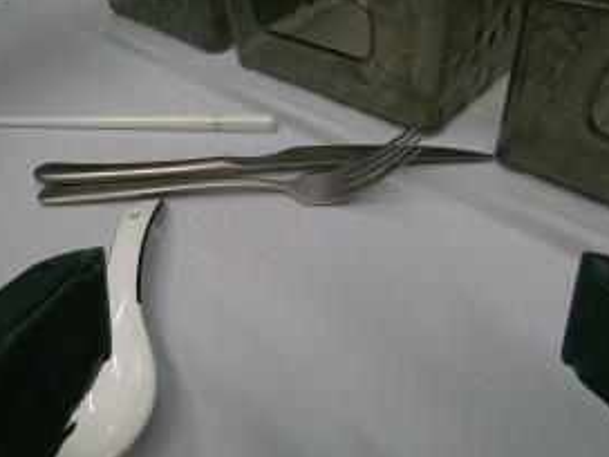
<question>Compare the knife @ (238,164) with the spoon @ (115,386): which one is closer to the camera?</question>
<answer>The spoon</answer>
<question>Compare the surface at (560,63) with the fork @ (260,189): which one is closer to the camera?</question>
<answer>The surface at (560,63)</answer>
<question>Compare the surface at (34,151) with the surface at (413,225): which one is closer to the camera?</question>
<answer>The surface at (413,225)</answer>
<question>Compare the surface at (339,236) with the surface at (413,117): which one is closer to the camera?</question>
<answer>The surface at (339,236)</answer>
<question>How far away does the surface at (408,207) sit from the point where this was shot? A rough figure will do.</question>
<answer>21 cm</answer>
